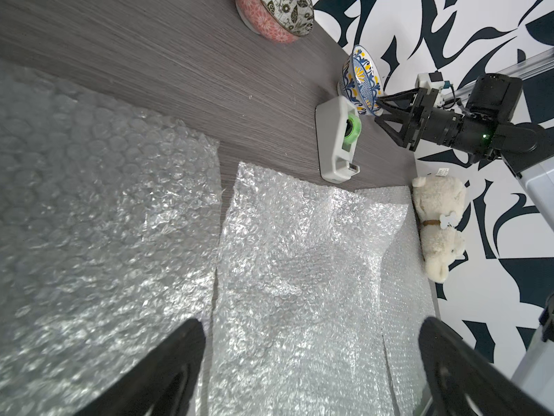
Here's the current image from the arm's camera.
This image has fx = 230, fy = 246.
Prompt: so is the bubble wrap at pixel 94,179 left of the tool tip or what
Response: Yes

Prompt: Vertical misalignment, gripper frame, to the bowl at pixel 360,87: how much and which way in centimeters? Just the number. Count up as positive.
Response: +7.1

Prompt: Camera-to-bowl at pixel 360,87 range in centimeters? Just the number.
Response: 40.3

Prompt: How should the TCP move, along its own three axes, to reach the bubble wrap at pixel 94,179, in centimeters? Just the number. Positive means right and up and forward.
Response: -13.7, +3.2, +7.8

